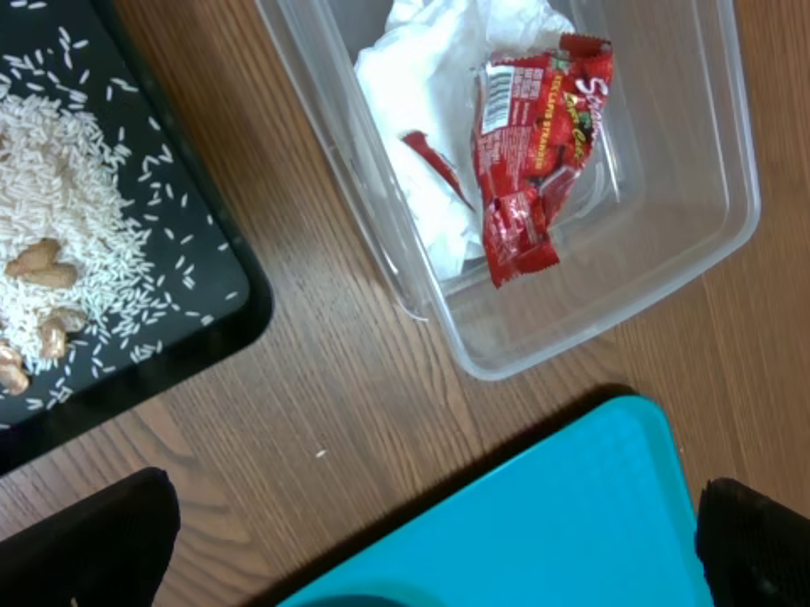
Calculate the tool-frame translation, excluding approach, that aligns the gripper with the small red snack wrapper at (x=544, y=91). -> 5.1 centimeters right, then 4.9 centimeters up
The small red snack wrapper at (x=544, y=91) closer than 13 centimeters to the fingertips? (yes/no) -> no
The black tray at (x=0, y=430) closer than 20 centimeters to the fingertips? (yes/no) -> no
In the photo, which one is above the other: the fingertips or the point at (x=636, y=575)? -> the fingertips
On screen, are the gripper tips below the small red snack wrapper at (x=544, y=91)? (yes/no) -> yes
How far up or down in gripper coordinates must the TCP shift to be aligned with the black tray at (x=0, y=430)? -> 10.5 centimeters down
